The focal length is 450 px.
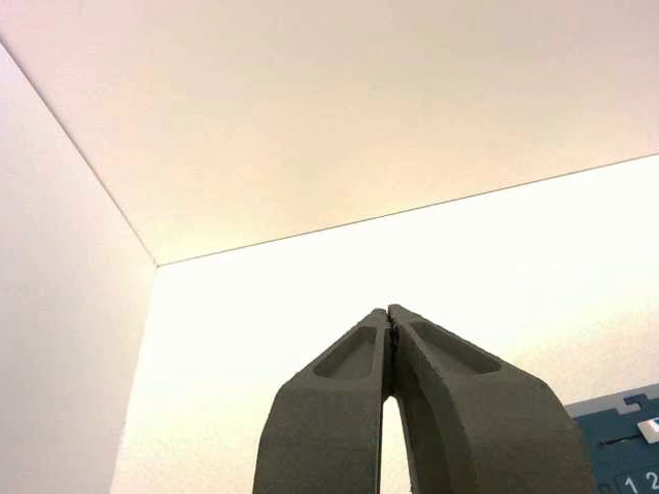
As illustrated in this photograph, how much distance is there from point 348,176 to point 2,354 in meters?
0.396

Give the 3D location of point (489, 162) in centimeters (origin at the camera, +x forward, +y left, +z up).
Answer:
(58.2, -21.3, 11.3)

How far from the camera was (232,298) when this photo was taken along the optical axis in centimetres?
57.6

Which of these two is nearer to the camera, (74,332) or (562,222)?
(74,332)

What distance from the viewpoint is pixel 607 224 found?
52.9 centimetres

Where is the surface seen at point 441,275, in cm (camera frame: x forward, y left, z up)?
(53.1, -13.5, -3.4)

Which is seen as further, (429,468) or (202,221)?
(202,221)

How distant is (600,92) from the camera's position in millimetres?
528

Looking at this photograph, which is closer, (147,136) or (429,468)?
(429,468)

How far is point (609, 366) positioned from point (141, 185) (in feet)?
1.836

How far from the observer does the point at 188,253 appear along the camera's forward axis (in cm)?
64.0

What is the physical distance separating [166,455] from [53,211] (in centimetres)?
27.3

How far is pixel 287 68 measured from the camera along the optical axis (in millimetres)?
487

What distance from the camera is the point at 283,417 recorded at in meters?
0.075

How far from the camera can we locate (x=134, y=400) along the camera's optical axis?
0.502 m

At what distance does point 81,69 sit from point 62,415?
1.125ft

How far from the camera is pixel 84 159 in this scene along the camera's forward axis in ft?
1.778
